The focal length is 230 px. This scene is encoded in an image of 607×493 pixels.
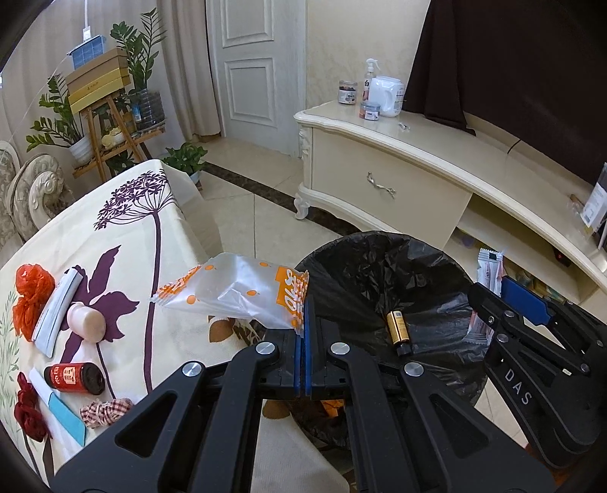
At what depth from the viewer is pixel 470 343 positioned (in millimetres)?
217

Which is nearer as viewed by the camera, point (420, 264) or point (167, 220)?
point (167, 220)

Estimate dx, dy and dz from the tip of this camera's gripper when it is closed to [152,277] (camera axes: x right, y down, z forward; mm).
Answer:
(-117, -10, 22)

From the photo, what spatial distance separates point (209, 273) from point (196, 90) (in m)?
2.014

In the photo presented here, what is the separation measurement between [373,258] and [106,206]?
1.237 feet

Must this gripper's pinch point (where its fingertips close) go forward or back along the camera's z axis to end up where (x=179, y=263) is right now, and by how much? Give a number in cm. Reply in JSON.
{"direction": "forward", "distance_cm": 3.2}

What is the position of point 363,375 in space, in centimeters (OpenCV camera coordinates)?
(1.9, 4.1, 6.4)

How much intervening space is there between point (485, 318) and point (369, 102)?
0.844m

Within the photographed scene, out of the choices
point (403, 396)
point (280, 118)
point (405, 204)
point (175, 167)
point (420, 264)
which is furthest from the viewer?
point (280, 118)

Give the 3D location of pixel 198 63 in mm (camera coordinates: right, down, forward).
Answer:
(-834, -1437, 1300)

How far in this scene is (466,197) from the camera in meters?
0.552

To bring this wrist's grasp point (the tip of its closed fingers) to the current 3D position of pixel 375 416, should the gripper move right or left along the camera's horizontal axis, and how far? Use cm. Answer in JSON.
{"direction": "right", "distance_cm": 1.9}

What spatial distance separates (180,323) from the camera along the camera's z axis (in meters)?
0.129

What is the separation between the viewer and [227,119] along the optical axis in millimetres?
1731

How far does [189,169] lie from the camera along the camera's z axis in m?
1.112

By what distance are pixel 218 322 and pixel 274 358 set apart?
0.071 metres

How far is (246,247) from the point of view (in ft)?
3.351

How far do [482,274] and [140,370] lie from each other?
238mm

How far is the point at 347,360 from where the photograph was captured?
7.2cm

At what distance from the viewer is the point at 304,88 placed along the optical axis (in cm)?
119.3

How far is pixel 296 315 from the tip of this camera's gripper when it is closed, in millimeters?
30

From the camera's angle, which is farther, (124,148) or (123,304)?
(124,148)

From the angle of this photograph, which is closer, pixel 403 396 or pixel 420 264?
pixel 403 396

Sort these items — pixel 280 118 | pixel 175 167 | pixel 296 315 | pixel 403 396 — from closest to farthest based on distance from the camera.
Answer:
pixel 403 396
pixel 296 315
pixel 175 167
pixel 280 118

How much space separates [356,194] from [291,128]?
88.6cm

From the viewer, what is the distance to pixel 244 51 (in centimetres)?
117.7

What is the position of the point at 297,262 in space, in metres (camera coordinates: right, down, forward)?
(-0.029, 0.074, 0.968)
